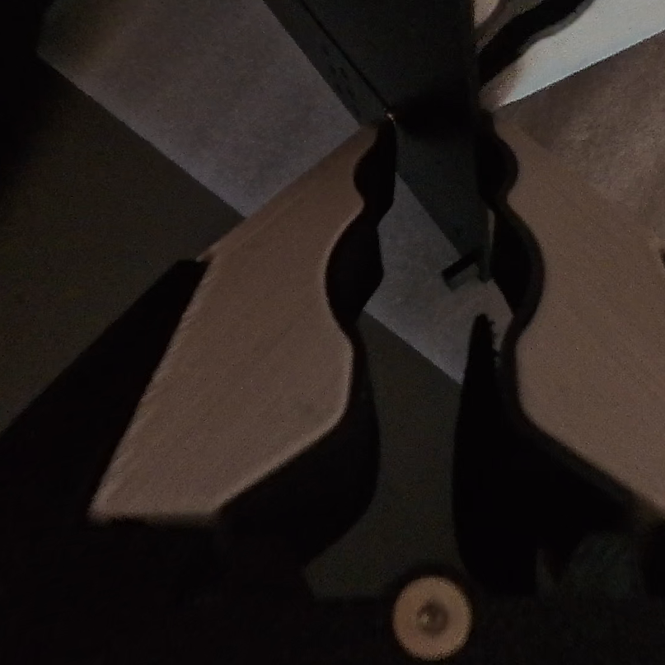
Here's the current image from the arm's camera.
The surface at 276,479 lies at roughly 0.072 metres from the camera.
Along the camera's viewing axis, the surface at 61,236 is 0.237 metres out.
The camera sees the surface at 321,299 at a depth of 0.089 metres.
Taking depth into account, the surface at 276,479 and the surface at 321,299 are 0.026 metres apart.
